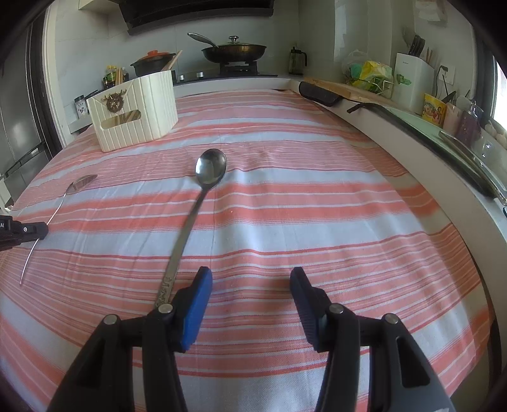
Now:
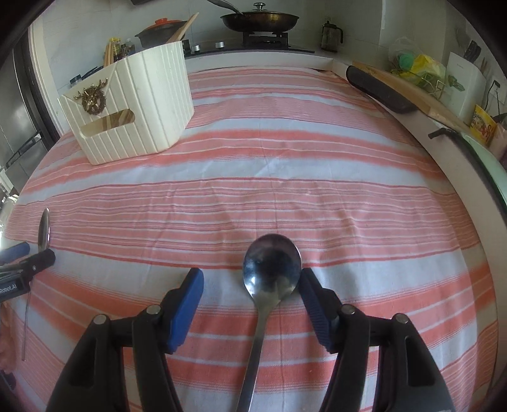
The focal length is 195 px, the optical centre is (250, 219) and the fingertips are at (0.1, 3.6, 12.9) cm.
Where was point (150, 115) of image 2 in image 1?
[151, 114]
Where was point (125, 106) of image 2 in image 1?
[135, 108]
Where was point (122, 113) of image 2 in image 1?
[132, 113]
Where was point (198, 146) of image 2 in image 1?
[179, 135]
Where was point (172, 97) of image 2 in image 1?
[164, 105]
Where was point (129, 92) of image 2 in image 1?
[139, 98]
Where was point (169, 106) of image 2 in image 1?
[162, 110]
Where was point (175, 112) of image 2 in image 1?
[165, 114]
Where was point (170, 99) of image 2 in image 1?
[162, 106]
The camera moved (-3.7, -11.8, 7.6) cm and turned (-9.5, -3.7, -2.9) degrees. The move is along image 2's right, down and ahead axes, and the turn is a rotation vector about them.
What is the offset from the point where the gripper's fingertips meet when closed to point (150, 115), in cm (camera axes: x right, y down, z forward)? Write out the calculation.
Same point in image 1: (151, 114)
Lens distortion: too large to triangulate
Estimated depth ≈ 16.5 cm
Right of the camera ≈ -10.5 cm
Down from the camera ≈ -10.9 cm
From the fingertips = (right, down, depth) - fingertips = (-10.5, -10.9, 16.5) - (0.1, 3.6, 12.9) = (-10.6, -14.5, 3.6) cm
Between the fingers? no
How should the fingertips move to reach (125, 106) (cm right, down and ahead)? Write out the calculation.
Same point in image 1: (135, 108)
Lens distortion: too large to triangulate
Estimated depth ≈ 14.7 cm
Right of the camera ≈ -13.0 cm
Down from the camera ≈ -11.7 cm
From the fingertips = (right, down, depth) - fingertips = (-13.0, -11.7, 14.7) - (0.1, 3.6, 12.9) = (-13.1, -15.3, 1.8) cm
Between the fingers? no
